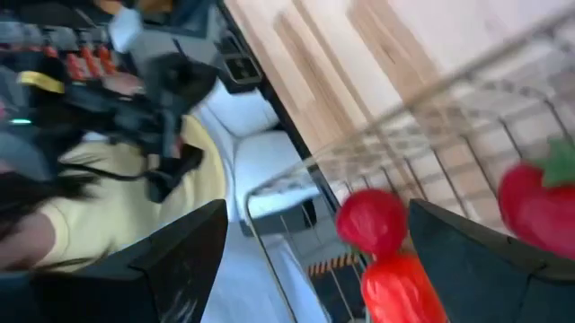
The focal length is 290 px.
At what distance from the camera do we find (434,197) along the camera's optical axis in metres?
0.268

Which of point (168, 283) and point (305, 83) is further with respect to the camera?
point (305, 83)

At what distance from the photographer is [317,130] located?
1.179ft

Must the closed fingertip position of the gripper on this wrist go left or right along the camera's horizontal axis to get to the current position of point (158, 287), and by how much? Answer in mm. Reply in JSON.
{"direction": "left", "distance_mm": 39}

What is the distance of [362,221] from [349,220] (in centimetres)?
1.2

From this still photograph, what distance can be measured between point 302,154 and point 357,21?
0.573ft

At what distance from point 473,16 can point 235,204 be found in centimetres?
60.9

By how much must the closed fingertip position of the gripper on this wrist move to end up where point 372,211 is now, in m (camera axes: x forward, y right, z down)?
(0.154, 0.063, 0.025)

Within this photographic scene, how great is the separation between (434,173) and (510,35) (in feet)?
0.389

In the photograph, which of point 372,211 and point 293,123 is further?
point 293,123

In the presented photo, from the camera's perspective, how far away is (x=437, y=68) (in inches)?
9.39

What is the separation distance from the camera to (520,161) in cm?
21.1

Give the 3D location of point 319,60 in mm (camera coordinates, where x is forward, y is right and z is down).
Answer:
(330, 32, -117)

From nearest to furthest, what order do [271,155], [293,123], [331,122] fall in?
1. [331,122]
2. [293,123]
3. [271,155]

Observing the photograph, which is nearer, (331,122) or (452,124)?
(452,124)

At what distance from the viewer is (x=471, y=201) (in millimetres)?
245

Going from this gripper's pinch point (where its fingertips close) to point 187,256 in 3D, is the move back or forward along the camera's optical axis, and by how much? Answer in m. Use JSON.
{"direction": "back", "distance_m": 0.034}

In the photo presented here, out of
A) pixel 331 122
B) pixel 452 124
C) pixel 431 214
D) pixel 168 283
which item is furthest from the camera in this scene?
pixel 331 122

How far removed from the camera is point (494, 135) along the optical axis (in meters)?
0.220

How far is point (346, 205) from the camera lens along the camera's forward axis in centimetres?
28.2

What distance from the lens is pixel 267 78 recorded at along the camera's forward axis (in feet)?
1.327

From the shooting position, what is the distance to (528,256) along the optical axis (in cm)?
6.4

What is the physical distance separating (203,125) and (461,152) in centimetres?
56.2

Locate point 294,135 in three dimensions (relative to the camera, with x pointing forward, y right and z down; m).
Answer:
(0.395, 0.004, -0.037)

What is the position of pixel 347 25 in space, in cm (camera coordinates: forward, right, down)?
(29.1, 5.6, -13.8)

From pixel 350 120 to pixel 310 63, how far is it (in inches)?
3.38

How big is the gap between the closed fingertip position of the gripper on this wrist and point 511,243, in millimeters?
58
